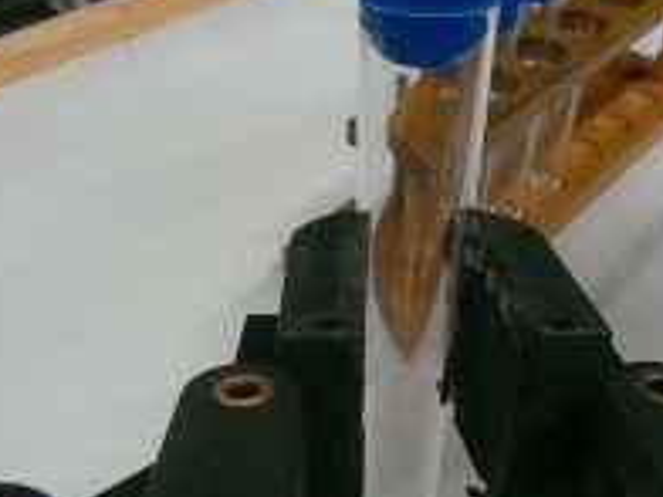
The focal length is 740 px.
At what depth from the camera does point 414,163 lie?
0.229 ft

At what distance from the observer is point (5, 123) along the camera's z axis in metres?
0.373

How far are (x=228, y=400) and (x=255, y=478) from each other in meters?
0.012

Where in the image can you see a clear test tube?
(421, 184)

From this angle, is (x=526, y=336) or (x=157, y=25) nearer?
(x=526, y=336)

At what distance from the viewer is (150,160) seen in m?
0.349

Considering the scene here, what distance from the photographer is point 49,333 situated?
0.270 meters

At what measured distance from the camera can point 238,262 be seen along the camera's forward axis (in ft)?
0.978

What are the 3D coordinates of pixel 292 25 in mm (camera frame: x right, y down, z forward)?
(-24, -137, 452)

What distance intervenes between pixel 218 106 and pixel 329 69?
6.9cm

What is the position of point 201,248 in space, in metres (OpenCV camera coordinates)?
(-0.054, 0.000, 0.304)

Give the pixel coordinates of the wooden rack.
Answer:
(620,65)

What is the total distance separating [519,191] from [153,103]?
0.201 m

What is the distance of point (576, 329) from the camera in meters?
0.072

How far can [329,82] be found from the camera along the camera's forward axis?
400 millimetres

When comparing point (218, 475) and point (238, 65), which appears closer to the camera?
point (218, 475)

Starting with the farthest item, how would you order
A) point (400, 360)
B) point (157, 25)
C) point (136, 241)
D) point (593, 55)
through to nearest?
1. point (157, 25)
2. point (136, 241)
3. point (593, 55)
4. point (400, 360)

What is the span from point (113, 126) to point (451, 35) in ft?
1.091

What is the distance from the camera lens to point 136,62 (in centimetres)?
41.7
